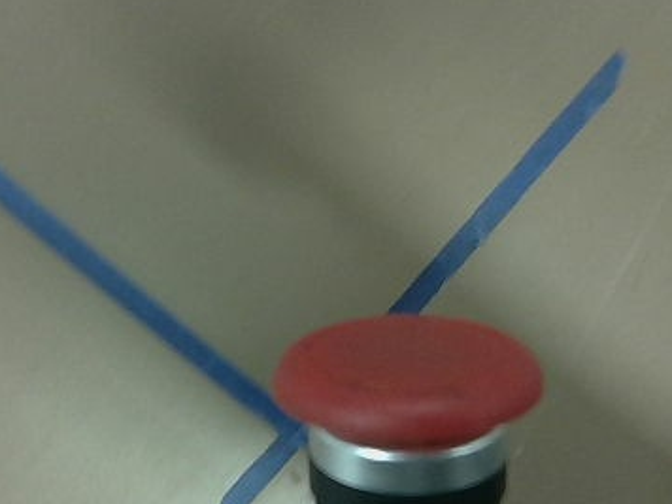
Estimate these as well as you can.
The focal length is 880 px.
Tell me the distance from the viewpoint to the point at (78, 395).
approximately 31.1 cm
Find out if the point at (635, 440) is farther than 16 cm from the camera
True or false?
true
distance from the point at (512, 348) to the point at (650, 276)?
approximately 19.1 cm
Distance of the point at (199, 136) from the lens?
approximately 29.8 cm
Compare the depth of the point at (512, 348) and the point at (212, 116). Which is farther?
the point at (212, 116)
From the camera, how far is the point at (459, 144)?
approximately 30.7 cm
